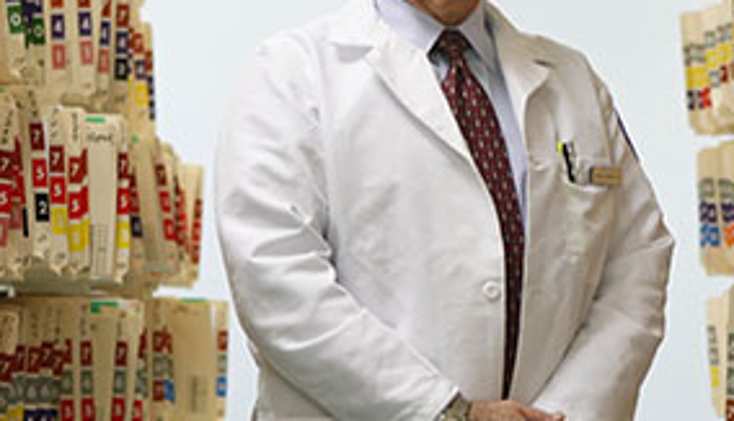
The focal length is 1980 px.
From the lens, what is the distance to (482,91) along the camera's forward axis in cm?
307

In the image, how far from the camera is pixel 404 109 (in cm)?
299

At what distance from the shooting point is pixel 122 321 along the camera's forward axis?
4.30 meters

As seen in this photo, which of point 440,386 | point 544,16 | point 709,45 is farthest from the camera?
point 544,16

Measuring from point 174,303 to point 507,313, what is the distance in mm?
2246

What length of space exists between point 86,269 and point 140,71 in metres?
1.07

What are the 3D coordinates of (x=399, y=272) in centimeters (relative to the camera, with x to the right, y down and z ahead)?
(5, 9, 293)

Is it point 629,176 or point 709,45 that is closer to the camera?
point 629,176

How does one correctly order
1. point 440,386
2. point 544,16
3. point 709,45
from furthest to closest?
1. point 544,16
2. point 709,45
3. point 440,386

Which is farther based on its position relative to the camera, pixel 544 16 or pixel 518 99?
pixel 544 16

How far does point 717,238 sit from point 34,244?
1.97 metres

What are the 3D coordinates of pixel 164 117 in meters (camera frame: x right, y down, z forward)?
(-0.72, -0.33, 7.05)

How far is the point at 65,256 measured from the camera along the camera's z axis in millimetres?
3778

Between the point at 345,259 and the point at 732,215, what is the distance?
200 cm

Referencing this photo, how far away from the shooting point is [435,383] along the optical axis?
279 cm

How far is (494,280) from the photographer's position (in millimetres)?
2915

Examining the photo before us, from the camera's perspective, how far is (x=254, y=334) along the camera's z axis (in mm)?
2892

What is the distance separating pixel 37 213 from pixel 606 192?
3.70 feet

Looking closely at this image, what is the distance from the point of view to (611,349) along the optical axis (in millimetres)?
3008

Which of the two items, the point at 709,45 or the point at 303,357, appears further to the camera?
the point at 709,45

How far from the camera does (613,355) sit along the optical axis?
9.85 ft

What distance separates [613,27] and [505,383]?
4.30 meters

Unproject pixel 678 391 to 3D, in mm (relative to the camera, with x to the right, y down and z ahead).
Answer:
(1124, 653, 7126)
